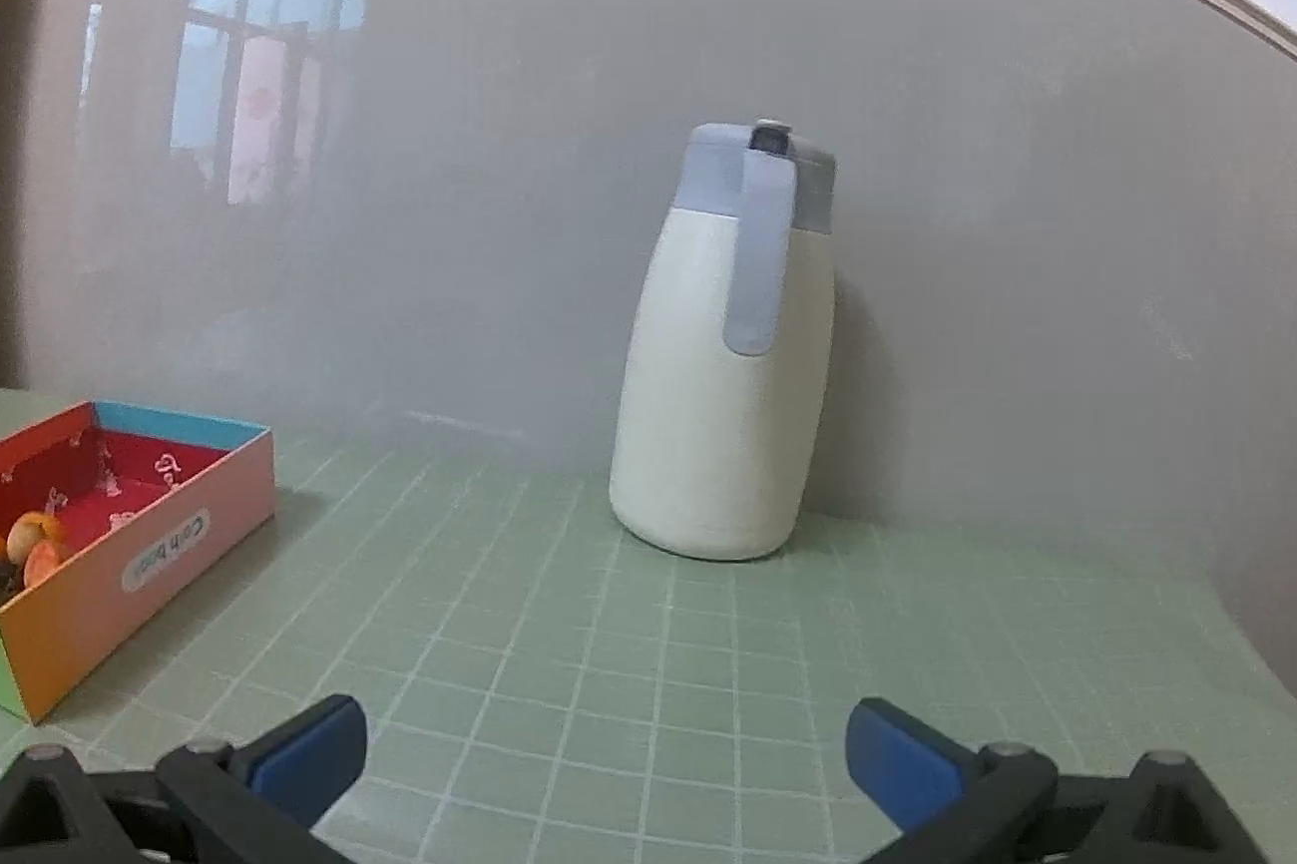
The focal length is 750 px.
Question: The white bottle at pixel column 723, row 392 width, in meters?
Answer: roughly 0.118 meters

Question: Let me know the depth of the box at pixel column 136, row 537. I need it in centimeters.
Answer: roughly 29.9 centimeters

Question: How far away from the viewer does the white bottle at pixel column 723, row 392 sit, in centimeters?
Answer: roughly 41.7 centimeters

